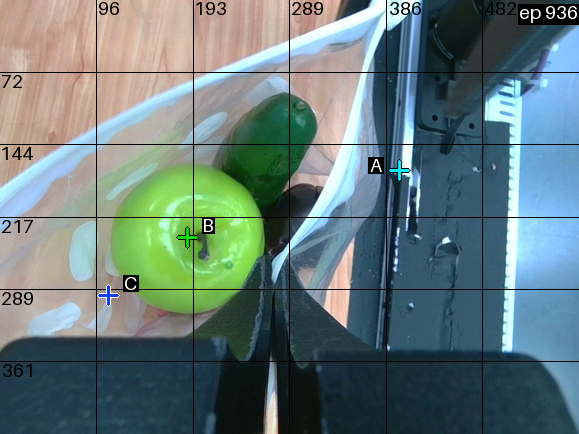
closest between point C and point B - point B
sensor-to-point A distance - 0.374 meters
